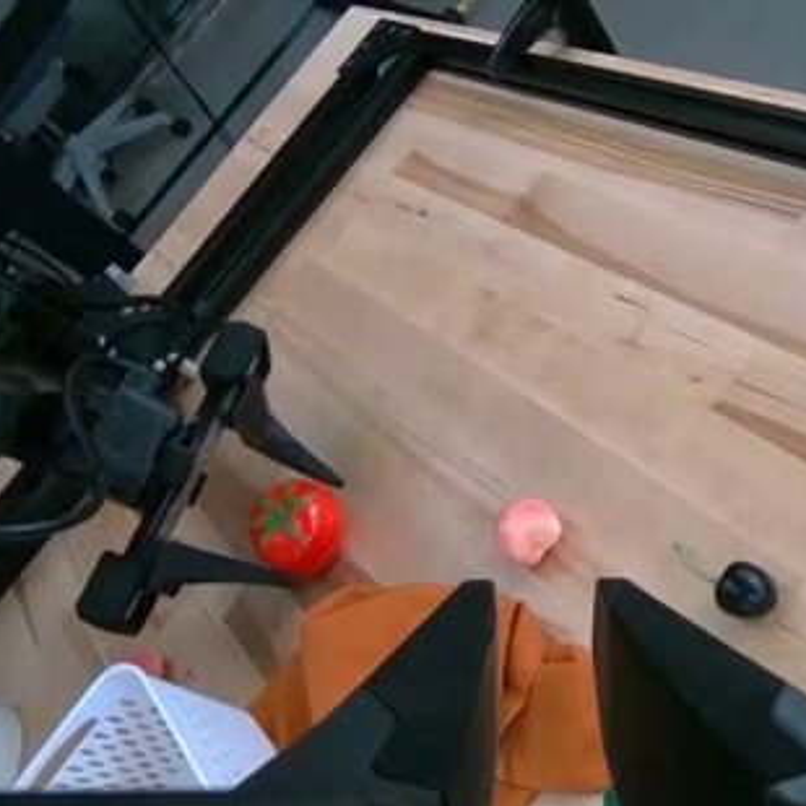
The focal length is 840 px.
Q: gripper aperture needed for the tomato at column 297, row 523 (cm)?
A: 5.3
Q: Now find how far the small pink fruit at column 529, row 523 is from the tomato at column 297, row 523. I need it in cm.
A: 13.7
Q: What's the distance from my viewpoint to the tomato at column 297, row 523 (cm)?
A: 47.2
